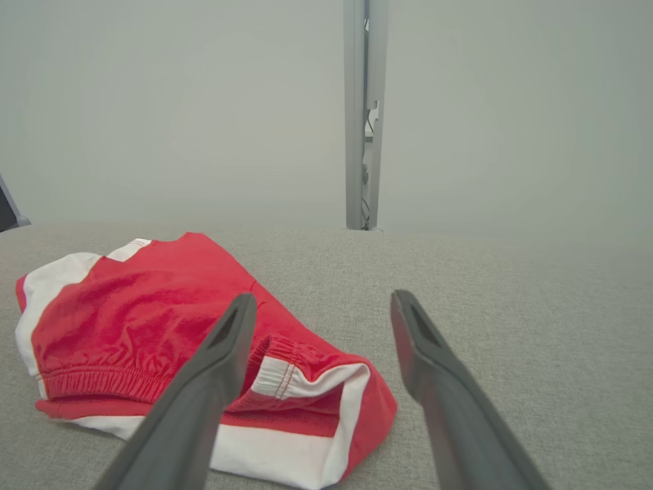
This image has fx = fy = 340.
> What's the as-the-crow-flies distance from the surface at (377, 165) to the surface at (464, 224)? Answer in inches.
8.9in.
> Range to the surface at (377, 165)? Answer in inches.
27.9in.
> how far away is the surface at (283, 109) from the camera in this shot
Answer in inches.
27.1in.
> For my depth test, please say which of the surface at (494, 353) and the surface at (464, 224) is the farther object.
The surface at (464, 224).
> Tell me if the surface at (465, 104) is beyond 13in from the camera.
Yes.
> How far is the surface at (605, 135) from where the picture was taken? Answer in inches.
23.4in.
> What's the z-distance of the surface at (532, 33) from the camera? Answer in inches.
21.9in.
